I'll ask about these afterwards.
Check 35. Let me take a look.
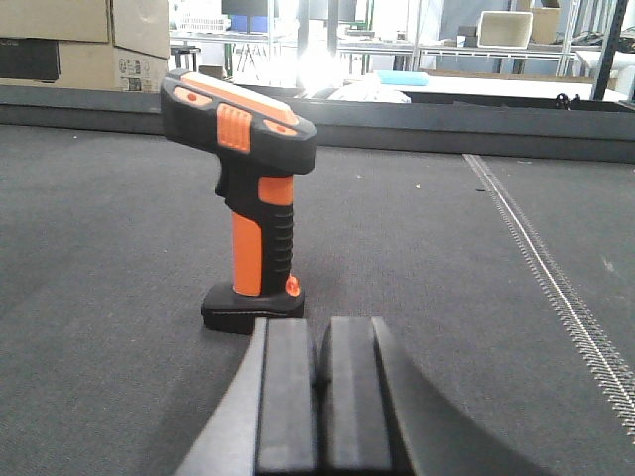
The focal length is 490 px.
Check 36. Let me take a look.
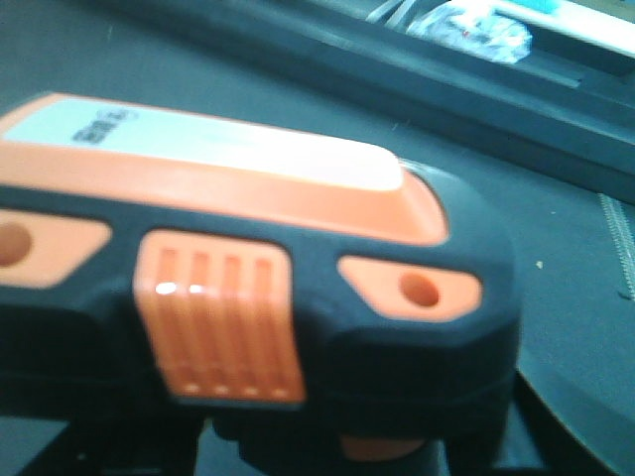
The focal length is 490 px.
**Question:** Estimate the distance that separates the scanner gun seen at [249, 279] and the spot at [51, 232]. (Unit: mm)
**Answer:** About 25 mm

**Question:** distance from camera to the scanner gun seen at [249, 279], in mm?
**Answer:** About 60 mm

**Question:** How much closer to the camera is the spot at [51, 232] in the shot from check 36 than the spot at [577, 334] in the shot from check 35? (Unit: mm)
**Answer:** 321 mm

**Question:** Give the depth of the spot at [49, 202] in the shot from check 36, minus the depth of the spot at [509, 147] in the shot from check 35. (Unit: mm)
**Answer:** -800 mm

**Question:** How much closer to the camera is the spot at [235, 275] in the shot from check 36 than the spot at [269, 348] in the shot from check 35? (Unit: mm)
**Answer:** 40 mm

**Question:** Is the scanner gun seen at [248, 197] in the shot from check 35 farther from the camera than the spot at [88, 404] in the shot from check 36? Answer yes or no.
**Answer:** Yes

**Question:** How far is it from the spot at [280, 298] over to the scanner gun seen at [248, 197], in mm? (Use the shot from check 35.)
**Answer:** About 82 mm

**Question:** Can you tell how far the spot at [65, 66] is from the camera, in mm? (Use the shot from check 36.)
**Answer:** About 596 mm

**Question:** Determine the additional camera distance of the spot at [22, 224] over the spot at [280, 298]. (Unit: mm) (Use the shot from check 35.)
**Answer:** About 178 mm

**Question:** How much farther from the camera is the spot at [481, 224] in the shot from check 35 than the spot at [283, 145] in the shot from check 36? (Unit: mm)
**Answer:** 496 mm

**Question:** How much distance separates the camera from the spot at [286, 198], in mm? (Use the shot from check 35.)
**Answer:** About 333 mm

